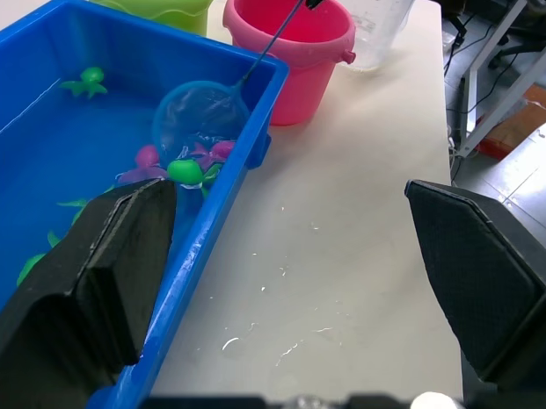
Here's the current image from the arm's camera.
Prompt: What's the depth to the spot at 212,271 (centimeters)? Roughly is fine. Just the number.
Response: 24

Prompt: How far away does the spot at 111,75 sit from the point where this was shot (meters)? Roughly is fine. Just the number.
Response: 0.30

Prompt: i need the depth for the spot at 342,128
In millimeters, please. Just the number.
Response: 376

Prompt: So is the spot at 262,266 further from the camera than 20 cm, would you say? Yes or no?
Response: yes

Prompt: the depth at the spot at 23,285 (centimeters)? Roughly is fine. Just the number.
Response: 5

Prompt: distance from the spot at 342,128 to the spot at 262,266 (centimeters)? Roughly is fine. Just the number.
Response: 20

